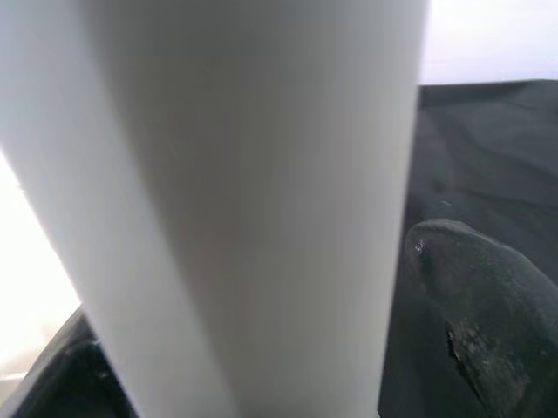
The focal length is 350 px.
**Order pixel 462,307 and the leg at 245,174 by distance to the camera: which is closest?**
leg at 245,174

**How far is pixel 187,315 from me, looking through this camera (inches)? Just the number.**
2.1

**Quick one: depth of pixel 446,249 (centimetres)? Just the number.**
8.0

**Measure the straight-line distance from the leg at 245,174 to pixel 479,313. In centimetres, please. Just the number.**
5.3

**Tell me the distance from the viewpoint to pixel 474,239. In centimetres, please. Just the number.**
7.8

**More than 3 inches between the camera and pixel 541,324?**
no

